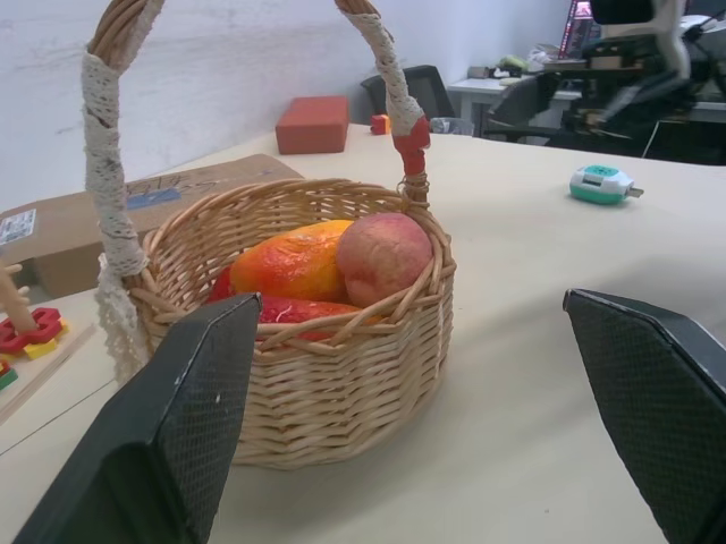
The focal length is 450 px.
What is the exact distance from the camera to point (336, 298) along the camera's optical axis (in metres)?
0.283

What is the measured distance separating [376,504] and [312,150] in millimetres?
679

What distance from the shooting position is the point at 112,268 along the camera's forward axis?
0.638ft

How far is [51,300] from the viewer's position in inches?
16.79

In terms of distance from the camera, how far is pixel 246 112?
32.74 inches

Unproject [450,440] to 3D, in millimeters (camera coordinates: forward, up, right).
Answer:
(265, -98, 52)

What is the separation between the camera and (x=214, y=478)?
0.234ft

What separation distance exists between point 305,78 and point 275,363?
82.4 cm

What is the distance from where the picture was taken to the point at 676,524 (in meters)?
0.066

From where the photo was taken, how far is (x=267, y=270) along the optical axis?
0.287m

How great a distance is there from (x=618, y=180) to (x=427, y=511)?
0.479m

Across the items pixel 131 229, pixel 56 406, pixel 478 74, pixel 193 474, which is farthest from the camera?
pixel 478 74

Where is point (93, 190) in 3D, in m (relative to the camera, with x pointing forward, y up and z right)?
(0.175, 0.033, -0.106)

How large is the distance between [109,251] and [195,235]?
0.130 meters

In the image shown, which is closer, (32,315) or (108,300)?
(108,300)

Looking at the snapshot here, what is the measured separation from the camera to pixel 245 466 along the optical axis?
251 millimetres

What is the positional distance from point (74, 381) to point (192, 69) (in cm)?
59.7

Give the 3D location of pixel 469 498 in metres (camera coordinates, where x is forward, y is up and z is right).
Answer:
(0.234, -0.118, 0.056)

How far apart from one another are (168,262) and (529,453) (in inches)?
9.81

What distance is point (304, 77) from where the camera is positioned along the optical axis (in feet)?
2.944

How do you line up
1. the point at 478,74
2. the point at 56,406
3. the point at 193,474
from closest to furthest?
1. the point at 193,474
2. the point at 56,406
3. the point at 478,74

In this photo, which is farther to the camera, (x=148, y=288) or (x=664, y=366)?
(x=148, y=288)

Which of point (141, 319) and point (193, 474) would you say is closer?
point (193, 474)
